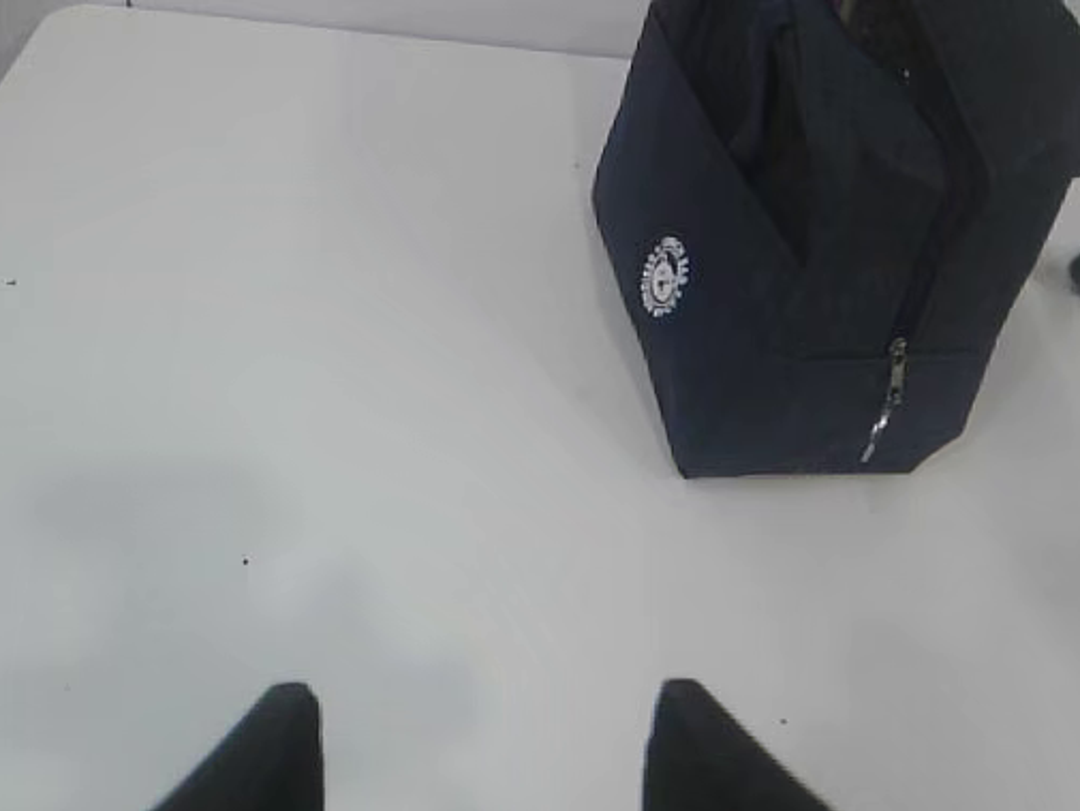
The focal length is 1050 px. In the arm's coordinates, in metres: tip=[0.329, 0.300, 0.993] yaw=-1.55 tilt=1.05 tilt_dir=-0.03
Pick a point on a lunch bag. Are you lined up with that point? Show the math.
Lunch bag: pixel (839, 238)
Where the gripper would land if lowered straight down: below the image
Gap right in the image ≈ 0.123 m
Gap up in the image ≈ 0.221 m
Image right, in the arm's axes = (cos(yaw), sin(yaw)) = (cos(-1.55), sin(-1.55)) = (0.021, -1.000)
Image up, in the arm's axes = (-sin(yaw), cos(yaw)) = (1.000, 0.021)
Move = gap right × image right + gap up × image up = 0.123 × (0.021, -1.000) + 0.221 × (1.000, 0.021) = (0.224, -0.118) m
Target = tip + move = (0.329, 0.300) + (0.224, -0.118) = (0.553, 0.182) m
Length of the move = √(0.224² + (-0.118)²) = 0.253 m
Lined up (within 0.02 m)? 0.253 ≥ 0.02, so no
